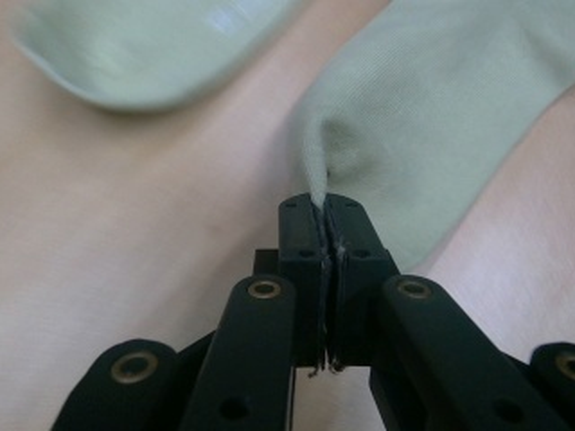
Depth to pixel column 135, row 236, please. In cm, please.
Looks like 12.8 centimetres.

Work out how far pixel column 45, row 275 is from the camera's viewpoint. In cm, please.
Somewhere near 12.3 centimetres.

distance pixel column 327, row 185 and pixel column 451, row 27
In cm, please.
Best guess: 8.3 centimetres.

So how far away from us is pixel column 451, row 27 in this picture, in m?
It's roughly 0.148 metres from the lens.

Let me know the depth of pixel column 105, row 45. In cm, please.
Roughly 15.8 centimetres.

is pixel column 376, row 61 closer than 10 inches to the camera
Yes

